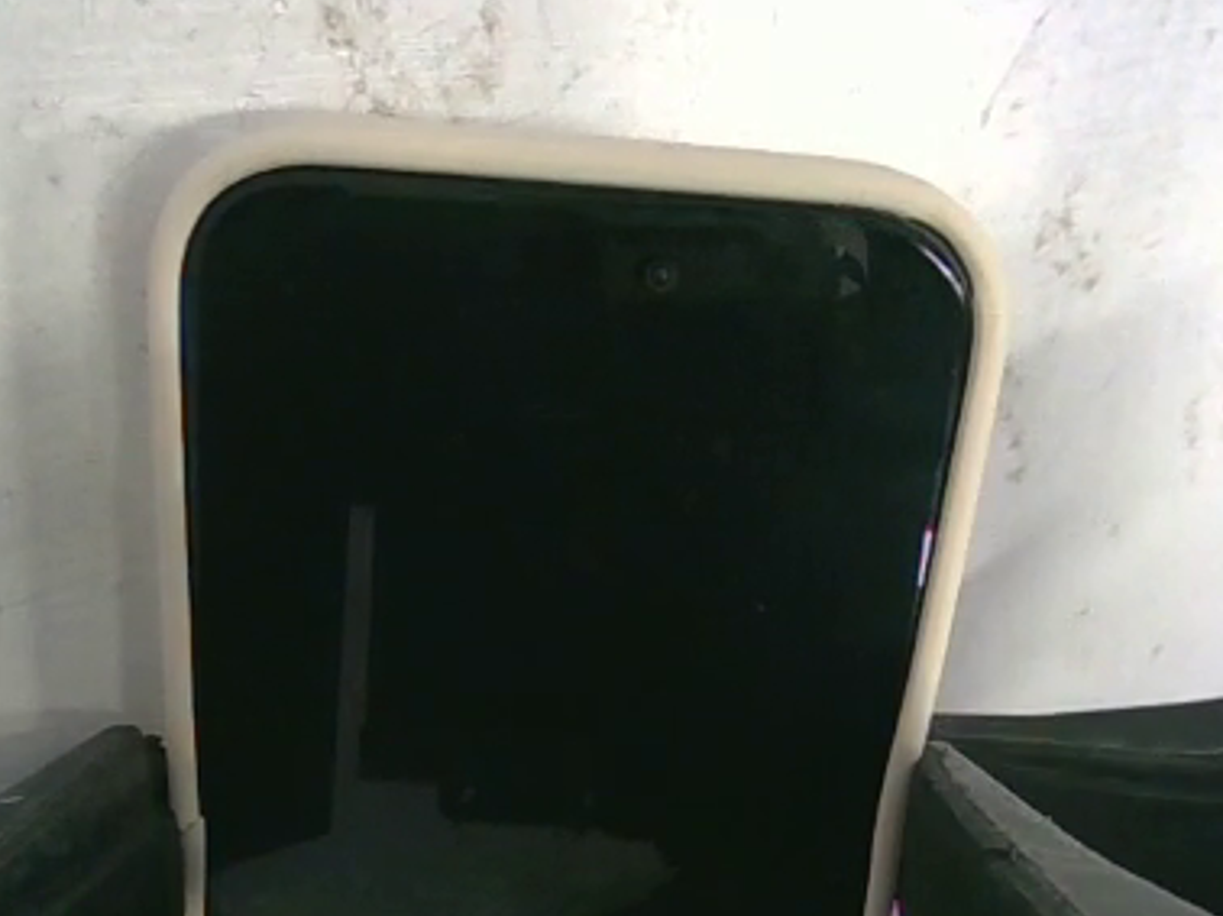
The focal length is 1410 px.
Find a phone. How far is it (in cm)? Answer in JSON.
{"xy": [583, 377], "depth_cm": 12.6}
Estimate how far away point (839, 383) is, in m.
0.128
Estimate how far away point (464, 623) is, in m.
0.134
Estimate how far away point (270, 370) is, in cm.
12.3
